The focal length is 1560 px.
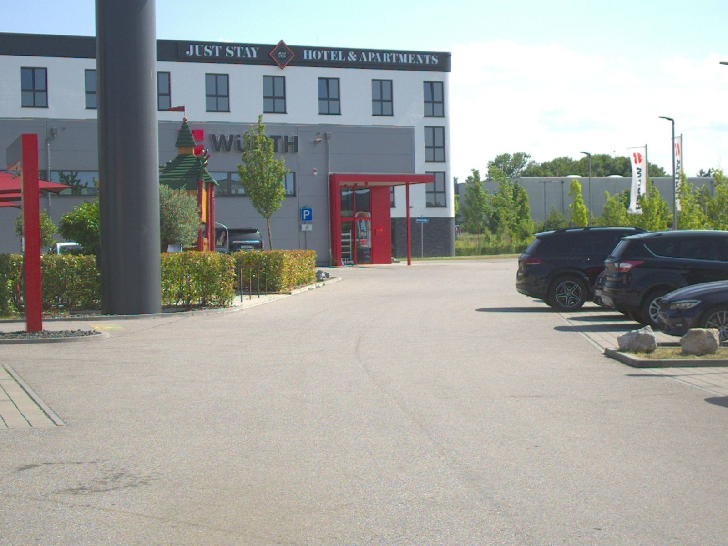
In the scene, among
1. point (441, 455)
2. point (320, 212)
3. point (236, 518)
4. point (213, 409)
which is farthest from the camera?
point (320, 212)

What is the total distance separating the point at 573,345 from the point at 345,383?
22.5ft

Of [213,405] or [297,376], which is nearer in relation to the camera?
[213,405]

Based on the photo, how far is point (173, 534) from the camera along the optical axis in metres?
8.40

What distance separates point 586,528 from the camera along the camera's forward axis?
8.71 metres

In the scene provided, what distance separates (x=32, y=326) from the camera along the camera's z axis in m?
27.7

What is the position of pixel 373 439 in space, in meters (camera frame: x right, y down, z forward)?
(0.08, 1.34, 12.61)

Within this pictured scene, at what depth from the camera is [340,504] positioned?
9.40m

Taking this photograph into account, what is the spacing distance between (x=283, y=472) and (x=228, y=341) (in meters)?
13.7

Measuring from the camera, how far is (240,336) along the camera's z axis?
25.4 m

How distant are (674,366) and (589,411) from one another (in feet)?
16.6

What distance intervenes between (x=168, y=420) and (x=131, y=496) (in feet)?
14.0

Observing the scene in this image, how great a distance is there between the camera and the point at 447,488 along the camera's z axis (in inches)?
397

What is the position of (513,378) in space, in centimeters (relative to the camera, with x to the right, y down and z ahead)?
(173, 122, 1811)

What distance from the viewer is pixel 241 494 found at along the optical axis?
32.0ft

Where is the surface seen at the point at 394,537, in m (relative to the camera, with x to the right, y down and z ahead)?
(0.16, 1.41, 8.35)

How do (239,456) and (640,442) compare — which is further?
(640,442)

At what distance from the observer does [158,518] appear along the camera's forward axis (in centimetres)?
892

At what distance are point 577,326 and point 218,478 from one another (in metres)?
18.3

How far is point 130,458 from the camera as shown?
1148cm

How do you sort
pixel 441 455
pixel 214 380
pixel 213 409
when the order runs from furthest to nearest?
pixel 214 380
pixel 213 409
pixel 441 455

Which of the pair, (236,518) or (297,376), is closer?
(236,518)

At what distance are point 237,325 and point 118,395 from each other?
11659 millimetres
